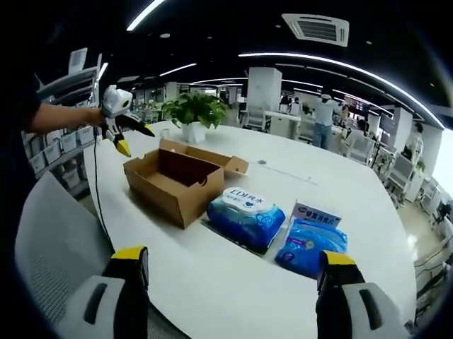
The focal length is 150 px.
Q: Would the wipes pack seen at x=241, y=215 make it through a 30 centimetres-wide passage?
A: yes
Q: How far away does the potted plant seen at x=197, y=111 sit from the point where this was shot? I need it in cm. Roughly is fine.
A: 72
